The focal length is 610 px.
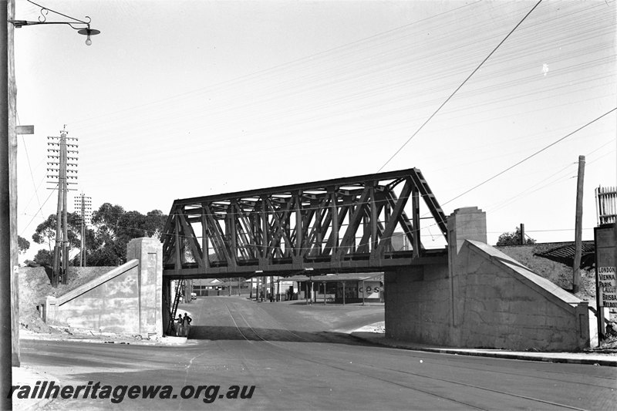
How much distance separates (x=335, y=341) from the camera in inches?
1704

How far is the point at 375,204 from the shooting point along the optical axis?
40625 millimetres

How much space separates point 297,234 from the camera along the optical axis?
140 ft

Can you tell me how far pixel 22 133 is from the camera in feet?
53.7

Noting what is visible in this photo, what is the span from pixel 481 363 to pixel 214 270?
2750 cm

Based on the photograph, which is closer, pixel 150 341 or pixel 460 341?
pixel 460 341

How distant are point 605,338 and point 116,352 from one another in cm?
2085

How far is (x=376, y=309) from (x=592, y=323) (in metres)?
54.4

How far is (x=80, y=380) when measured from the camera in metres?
15.1

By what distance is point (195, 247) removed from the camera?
156 feet

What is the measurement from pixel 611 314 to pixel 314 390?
20901 millimetres

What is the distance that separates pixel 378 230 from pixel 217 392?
1155 inches

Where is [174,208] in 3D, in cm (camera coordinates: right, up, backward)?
(-1088, -25, -4931)

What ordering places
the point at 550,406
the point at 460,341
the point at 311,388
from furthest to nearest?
the point at 460,341 → the point at 311,388 → the point at 550,406

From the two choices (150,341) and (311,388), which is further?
(150,341)

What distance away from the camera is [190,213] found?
4884 cm

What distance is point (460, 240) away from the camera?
3344 cm

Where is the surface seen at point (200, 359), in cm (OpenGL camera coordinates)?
(-430, -612, -2406)

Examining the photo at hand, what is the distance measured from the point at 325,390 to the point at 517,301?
1800 centimetres

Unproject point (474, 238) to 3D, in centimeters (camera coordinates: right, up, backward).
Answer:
(913, -182, -3331)

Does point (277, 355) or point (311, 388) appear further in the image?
point (277, 355)

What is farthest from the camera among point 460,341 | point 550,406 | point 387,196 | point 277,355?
point 387,196

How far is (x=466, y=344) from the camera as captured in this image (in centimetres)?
3244
